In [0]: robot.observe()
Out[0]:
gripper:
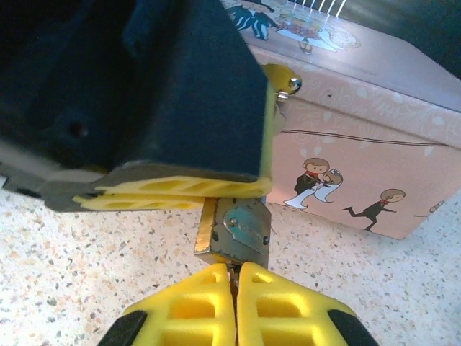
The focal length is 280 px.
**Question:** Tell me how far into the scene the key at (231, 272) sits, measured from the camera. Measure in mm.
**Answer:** 85 millimeters from the camera.

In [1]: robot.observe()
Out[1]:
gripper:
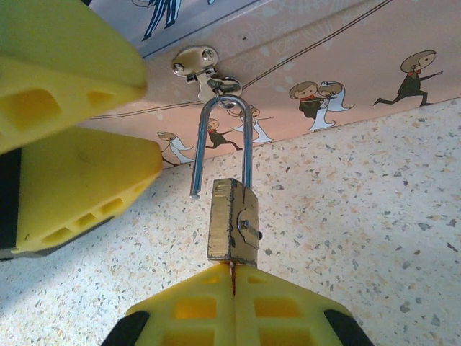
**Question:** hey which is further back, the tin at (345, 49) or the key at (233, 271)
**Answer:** The tin, it's more distant.

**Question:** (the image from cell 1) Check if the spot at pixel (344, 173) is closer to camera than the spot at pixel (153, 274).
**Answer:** yes

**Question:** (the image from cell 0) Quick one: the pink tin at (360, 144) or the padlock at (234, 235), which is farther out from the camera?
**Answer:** The pink tin.

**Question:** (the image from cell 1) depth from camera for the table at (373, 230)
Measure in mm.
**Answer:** Looks like 127 millimeters.

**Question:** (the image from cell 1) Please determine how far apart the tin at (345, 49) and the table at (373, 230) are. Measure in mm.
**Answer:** I'd say 79 millimeters.

